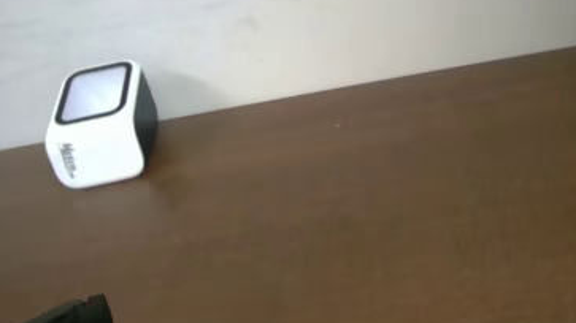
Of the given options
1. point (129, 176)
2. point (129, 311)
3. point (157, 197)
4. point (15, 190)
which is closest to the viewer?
point (129, 311)

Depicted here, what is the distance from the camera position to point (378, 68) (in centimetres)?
60.9

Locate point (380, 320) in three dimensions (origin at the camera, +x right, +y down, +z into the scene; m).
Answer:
(0.056, 0.096, 0.308)

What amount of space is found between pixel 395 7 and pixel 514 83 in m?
0.157

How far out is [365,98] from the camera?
0.580 m

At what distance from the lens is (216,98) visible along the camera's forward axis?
0.645 meters

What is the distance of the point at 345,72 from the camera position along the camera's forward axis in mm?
615

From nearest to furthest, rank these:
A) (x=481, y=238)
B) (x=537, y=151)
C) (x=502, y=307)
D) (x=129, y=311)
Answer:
(x=502, y=307)
(x=481, y=238)
(x=129, y=311)
(x=537, y=151)

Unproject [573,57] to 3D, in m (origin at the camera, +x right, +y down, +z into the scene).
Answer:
(0.325, -0.118, 0.547)

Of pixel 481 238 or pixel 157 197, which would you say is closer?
pixel 481 238

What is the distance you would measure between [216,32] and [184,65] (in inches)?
2.29

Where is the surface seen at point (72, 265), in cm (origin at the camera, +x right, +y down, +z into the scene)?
(-17.1, 8.3, 43.8)

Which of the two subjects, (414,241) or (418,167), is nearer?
(414,241)

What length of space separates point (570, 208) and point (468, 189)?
76 mm

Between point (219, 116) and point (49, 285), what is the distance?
27.5 centimetres

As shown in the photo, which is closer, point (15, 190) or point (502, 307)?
point (502, 307)

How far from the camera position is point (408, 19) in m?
0.575

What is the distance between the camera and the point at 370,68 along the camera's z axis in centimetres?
61.0

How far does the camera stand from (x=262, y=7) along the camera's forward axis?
581mm

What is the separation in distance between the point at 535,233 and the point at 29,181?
1.705 feet

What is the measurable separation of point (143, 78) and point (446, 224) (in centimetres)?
37.7

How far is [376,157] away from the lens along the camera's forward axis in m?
0.467

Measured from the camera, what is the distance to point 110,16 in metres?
0.601
